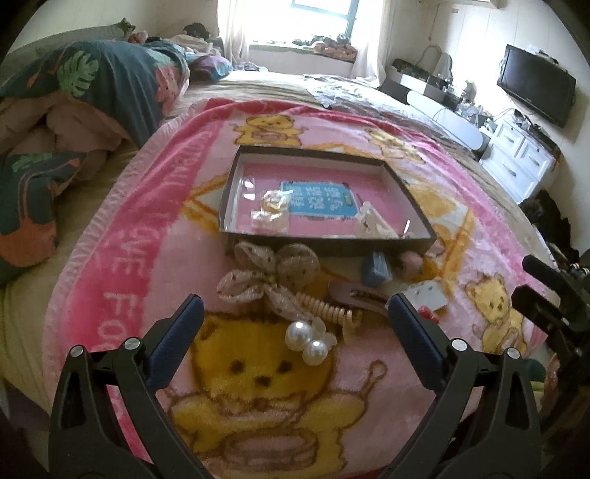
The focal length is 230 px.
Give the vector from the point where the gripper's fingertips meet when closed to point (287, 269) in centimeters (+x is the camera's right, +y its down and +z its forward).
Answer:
(-0.8, 0.2, 10.4)

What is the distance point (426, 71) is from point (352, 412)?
3465 mm

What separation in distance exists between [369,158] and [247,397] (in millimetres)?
458

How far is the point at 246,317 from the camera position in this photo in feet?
0.70

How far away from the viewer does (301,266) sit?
9.21 inches

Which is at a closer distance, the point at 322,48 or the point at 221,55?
the point at 221,55

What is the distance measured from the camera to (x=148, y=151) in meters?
0.38

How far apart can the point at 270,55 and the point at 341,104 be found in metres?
2.17

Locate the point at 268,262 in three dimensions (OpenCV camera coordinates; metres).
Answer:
(-0.027, 0.028, 0.229)

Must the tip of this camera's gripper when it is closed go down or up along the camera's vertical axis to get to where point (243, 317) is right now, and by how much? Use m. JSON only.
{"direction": "down", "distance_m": 0.048}

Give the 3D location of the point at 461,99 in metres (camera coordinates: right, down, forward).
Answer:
(1.685, -1.364, 1.510)

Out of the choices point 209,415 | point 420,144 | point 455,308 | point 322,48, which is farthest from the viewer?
point 322,48

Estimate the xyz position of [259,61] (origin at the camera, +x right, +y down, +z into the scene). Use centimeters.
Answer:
(-42.5, -208.1, 211.7)

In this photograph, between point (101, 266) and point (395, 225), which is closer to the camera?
point (101, 266)

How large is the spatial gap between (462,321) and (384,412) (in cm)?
17.0

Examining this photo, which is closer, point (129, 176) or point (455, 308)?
point (455, 308)

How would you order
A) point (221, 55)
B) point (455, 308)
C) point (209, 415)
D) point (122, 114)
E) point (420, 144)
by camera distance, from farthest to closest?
point (221, 55), point (420, 144), point (122, 114), point (455, 308), point (209, 415)

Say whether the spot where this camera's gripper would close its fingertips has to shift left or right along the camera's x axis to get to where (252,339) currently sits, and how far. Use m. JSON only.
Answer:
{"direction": "left", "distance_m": 0.040}

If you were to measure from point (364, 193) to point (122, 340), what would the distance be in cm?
42.8

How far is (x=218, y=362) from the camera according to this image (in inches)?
6.98

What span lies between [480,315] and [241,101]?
0.80 m

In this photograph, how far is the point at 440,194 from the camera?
46.8 centimetres

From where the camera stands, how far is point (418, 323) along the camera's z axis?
81 millimetres

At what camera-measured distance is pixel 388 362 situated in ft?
0.63

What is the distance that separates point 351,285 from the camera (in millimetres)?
234

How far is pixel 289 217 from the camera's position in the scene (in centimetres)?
32.6

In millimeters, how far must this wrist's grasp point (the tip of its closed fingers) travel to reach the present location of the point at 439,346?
86
